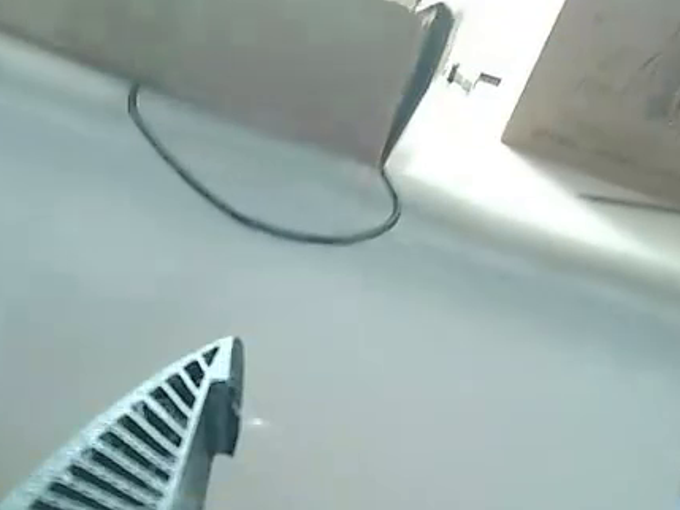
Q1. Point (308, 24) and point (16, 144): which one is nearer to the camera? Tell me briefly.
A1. That's point (308, 24).

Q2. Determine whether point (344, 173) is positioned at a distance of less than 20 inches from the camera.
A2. yes

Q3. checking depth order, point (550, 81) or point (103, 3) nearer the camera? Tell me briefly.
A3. Point (103, 3) is closer to the camera.

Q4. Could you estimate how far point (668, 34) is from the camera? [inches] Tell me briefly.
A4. I'd estimate 11.0 inches.

